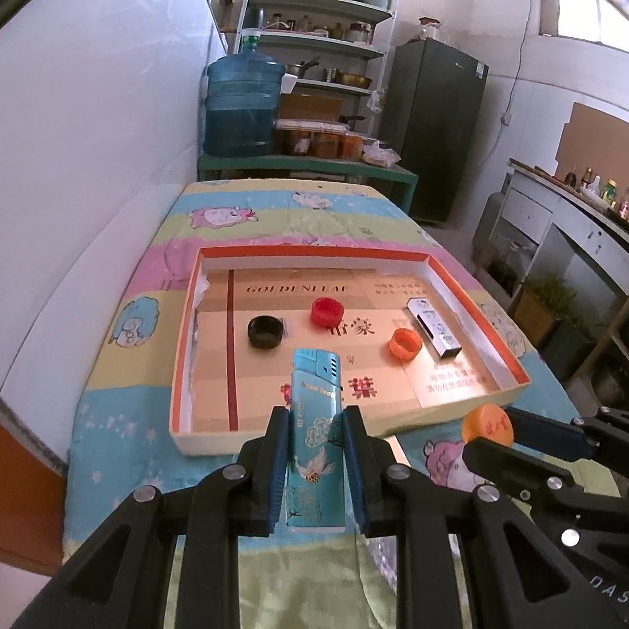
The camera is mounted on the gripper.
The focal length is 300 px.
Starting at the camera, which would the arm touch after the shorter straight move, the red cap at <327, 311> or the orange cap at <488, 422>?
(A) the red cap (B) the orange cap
B
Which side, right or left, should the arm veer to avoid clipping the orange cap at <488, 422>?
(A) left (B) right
A
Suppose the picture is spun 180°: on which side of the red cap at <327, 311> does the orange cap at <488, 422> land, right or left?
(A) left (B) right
A
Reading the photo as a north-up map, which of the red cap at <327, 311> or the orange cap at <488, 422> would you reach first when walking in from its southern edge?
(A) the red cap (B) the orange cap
B
